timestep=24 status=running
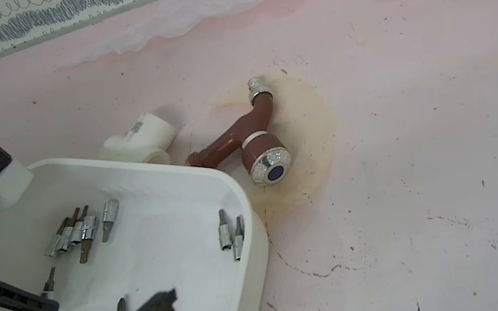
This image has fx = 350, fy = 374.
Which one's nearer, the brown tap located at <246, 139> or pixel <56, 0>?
The brown tap located at <246, 139>.
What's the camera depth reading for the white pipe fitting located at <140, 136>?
36.6cm from the camera.
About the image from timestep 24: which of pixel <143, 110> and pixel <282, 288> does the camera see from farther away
Pixel <143, 110> is the farther one.
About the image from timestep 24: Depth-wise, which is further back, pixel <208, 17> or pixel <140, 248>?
That would be pixel <208, 17>.
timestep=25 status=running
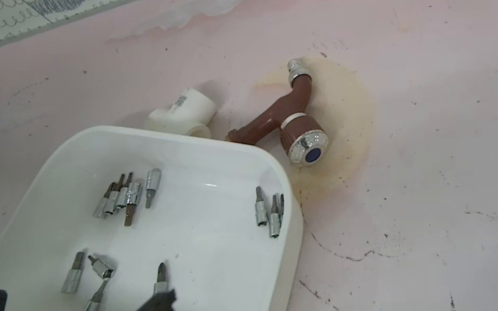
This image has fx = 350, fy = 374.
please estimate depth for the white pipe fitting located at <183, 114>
It's roughly 36.4cm from the lens.
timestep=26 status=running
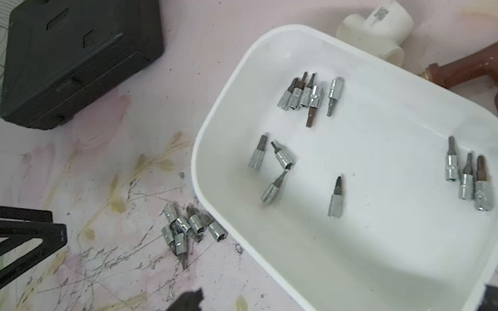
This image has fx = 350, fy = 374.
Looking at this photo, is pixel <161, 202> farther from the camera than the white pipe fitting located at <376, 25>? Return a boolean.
true
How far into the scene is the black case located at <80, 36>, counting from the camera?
Its depth is about 48.7cm.
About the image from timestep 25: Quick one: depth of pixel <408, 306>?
Around 24.5cm.
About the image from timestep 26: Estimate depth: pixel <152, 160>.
It's about 46.1cm away.
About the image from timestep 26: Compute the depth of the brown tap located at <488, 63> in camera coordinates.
It's roughly 22.8cm from the lens.
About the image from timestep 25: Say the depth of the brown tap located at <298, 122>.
About 30.2cm from the camera.
